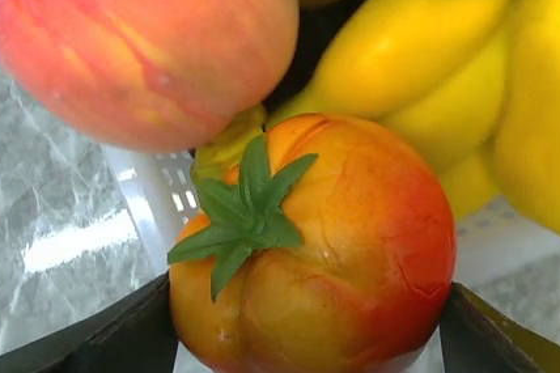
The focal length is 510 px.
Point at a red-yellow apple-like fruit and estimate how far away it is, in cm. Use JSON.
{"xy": [325, 261], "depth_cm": 11.5}
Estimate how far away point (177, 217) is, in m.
0.19
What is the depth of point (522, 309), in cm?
31.4
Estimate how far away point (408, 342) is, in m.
0.12
